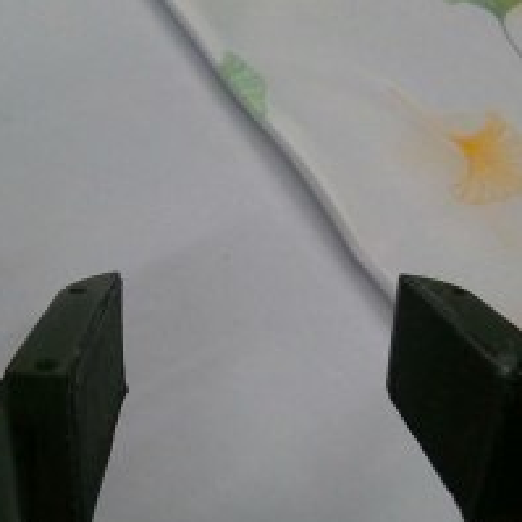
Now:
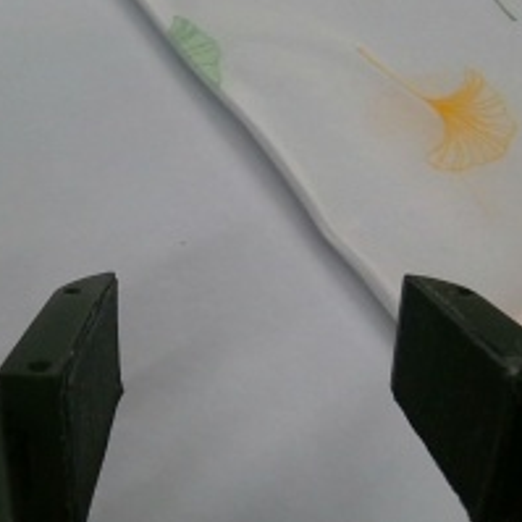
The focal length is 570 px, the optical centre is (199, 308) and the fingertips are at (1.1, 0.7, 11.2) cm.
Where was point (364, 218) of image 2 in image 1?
[394, 243]
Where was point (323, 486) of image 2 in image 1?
[333, 490]
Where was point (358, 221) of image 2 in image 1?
[387, 245]
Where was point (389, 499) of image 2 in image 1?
[395, 506]
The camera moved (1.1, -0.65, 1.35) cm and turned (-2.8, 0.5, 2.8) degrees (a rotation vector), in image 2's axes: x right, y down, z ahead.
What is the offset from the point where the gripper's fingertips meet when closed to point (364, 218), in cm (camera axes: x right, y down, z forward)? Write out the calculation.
In image 1: (394, 243)
Lens distortion: small
Corrected for the turn = (394, 243) rotated by (2.8, -0.5, -2.8) degrees = (386, 205)
Shift in x = 386 − 364 = 22 px
Pixels from centre = 386 − 199 = 187 px
Depth = (focal length × move right − pixels from centre × move ahead) / shift = (570 × 1.1 − 187 × 1.35) / 22 = (627 − 252.45) / 22 = 374.55 / 22 = 17.0 cm
Right of the camera = (x − centre x) × depth / focal length = (364 − 199) × 17.0 / 570 = 4.9 cm
Down from the camera = (y − centre y) × depth / focal length = (218 − 308) × 17.0 / 570 = -2.7 cm
From the fingertips = (right, down, depth) − fingertips = (4.9, -2.7, 17.0) − (1.1, 0.7, 11.2) = (3.8, -3.4, 5.8) cm
Is that point where the fingertips would close? no
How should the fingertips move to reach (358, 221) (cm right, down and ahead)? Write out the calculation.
In image 1: (387, 245)
Lens distortion: small
Corrected for the turn = (387, 245) rotated by (2.8, -0.5, -2.8) degrees = (379, 208)
Shift in x = 379 − 358 = 21 px
Pixels from centre = 379 − 199 = 180 px
Depth = (focal length × move right − pixels from centre × move ahead) / shift = (570 × 1.1 − 180 × 1.35) / 21 = (627 − 243) / 21 = 384 / 21 = 18.3 cm
Right of the camera = (x − centre x) × depth / focal length = (358 − 199) × 18.3 / 570 = 5.1 cm
Down from the camera = (y − centre y) × depth / focal length = (221 − 308) × 18.3 / 570 = -2.8 cm
From the fingertips = (right, down, depth) − fingertips = (5.1, -2.8, 18.3) − (1.1, 0.7, 11.2) = (4.0, -3.5, 7.1) cm
Is that point where the fingertips would close? no
